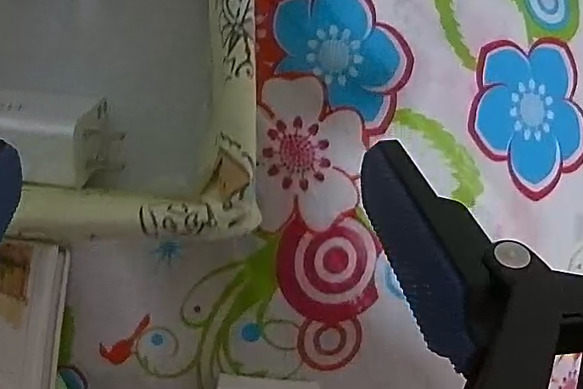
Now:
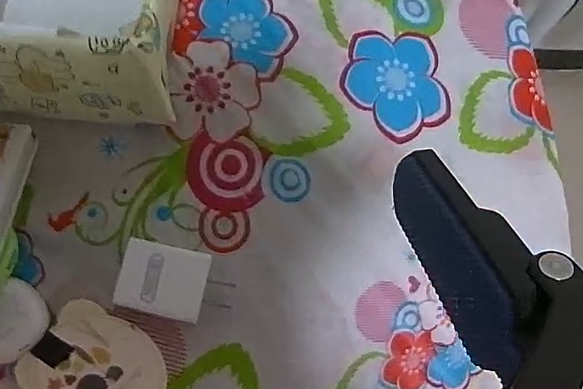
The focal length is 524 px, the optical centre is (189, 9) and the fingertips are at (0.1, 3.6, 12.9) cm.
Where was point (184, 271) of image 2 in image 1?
out of view
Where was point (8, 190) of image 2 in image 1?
[45, 331]
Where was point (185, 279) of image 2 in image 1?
out of view
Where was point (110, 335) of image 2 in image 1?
out of view
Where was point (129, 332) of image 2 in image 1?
out of view
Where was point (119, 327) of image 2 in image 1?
out of view
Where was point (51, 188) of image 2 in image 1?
[97, 309]
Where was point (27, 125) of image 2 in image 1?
[53, 242]
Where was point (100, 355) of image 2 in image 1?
out of view
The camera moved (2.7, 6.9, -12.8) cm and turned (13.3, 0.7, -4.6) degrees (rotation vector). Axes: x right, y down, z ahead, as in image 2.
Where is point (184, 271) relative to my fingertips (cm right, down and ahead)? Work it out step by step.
In image 1: out of view, so can't triangulate
Depth ≈ 24.8 cm
Right of the camera ≈ -0.3 cm
Down from the camera ≈ 13.6 cm
Offset = (right, down, depth) - fingertips = (-0.3, 13.6, 24.8) - (0.1, 3.6, 12.9) = (-0.4, 10.0, 11.9) cm
Would closing now pinch that exact spot? no
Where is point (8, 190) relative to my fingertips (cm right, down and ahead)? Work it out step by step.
In image 1: (45, 331)
Lens distortion: too large to triangulate
Depth ≈ 26.7 cm
Right of the camera ≈ -10.1 cm
Down from the camera ≈ 10.1 cm
Offset = (right, down, depth) - fingertips = (-10.1, 10.1, 26.7) - (0.1, 3.6, 12.9) = (-10.2, 6.5, 13.8) cm
Would closing now pinch that exact spot? no
